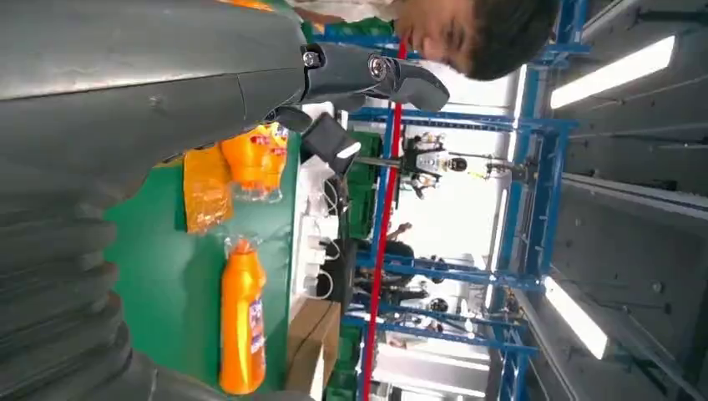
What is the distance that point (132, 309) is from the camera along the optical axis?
1.505 feet
